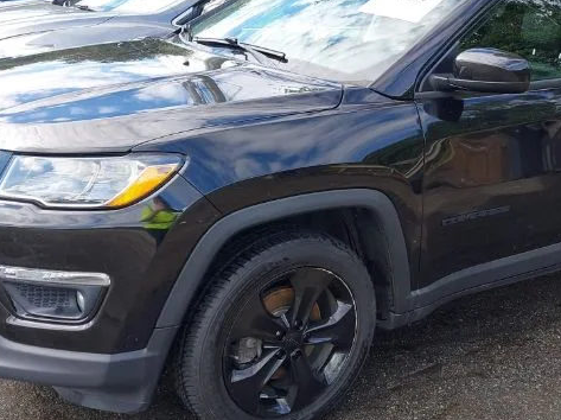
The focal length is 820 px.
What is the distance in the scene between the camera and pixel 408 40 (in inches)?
124

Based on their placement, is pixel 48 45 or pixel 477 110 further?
pixel 48 45

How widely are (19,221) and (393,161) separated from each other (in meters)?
1.25

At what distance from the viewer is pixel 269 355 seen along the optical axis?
2.88 m

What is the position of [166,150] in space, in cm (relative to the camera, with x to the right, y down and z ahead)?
(-34, -18, 253)

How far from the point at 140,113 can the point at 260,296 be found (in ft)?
2.37

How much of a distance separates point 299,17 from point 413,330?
1574mm

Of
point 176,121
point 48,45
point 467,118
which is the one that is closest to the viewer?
point 176,121

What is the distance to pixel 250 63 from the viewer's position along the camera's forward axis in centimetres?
331

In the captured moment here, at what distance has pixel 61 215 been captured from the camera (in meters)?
2.47

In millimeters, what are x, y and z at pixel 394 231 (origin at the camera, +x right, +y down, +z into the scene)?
(416, 80, 2972)

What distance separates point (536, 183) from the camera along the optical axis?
3.34 m

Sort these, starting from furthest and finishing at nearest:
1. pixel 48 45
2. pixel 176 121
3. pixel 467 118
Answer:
1. pixel 48 45
2. pixel 467 118
3. pixel 176 121

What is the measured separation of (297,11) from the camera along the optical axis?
3710 millimetres

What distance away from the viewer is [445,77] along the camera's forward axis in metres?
3.03

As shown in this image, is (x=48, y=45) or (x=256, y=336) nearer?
(x=256, y=336)

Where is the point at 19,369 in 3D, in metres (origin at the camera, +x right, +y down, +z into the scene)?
(-0.79, 0.49, 2.59)

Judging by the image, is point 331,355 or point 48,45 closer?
point 331,355

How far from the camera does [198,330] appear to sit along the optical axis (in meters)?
2.69

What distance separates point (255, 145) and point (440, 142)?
772mm

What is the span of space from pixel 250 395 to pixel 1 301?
34.6 inches

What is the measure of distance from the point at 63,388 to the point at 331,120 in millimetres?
1232

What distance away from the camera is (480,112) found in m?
3.12
